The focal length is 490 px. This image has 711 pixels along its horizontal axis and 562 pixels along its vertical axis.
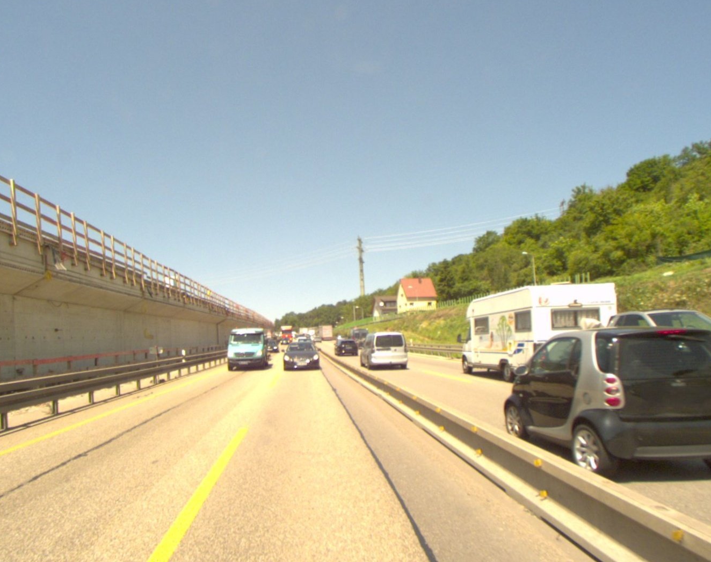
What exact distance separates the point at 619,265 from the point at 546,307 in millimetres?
61542

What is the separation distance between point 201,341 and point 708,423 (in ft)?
145

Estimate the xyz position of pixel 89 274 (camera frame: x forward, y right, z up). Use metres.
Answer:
(18.78, -10.87, 0.25)

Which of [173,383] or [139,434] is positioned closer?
[139,434]

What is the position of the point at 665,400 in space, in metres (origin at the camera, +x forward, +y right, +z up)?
(4.14, 2.43, -0.98)

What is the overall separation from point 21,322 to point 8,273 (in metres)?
2.86

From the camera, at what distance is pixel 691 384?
4.25 meters

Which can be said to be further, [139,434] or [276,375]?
[276,375]

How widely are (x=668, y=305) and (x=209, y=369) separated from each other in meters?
31.4

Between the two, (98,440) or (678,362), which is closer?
(678,362)

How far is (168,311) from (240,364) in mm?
10517

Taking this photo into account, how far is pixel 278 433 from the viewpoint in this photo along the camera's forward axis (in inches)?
331

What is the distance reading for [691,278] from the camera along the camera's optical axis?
1515 inches

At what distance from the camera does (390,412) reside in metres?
10.5

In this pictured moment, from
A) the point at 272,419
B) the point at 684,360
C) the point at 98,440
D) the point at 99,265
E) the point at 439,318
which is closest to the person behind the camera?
the point at 684,360

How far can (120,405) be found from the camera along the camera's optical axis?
12.6 m

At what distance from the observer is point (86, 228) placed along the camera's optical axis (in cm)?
1871

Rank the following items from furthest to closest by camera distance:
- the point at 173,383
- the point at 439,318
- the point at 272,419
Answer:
the point at 439,318, the point at 173,383, the point at 272,419

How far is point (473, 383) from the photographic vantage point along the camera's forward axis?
16.3m

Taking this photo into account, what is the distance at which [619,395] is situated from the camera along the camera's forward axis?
15.7 feet

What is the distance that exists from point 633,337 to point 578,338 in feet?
4.78

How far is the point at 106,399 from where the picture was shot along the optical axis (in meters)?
14.1

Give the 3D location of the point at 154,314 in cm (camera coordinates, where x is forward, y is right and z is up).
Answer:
(3030, -1320, -218)
